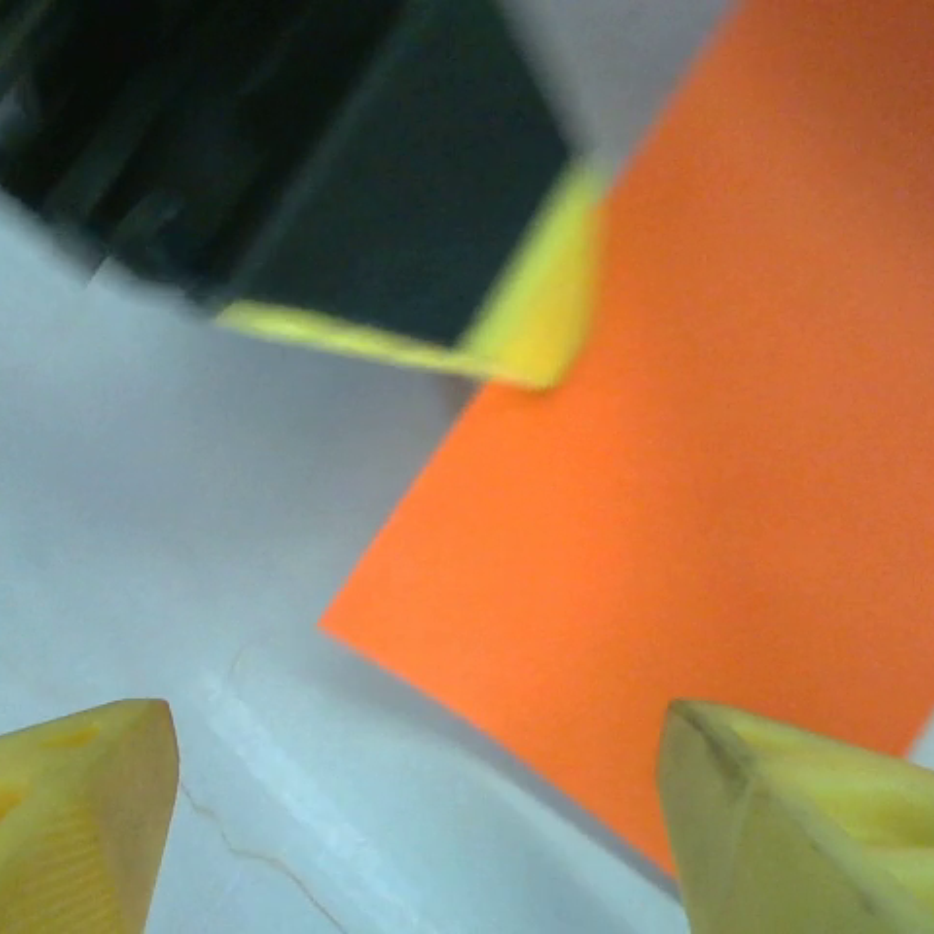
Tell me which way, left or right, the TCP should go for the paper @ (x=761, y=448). right
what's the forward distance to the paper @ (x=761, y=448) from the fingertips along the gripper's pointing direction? about 6.1 cm
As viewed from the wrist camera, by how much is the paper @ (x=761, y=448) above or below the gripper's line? up by 1.1 cm
